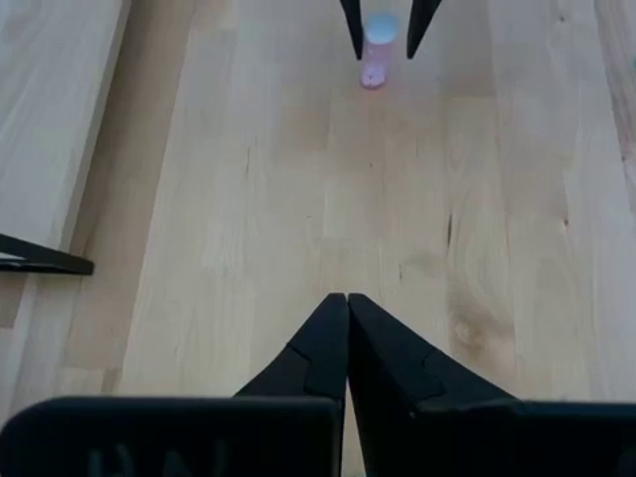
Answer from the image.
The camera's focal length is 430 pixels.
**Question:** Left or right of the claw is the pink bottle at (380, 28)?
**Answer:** right

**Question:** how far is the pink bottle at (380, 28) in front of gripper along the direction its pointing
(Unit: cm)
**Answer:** 26.2

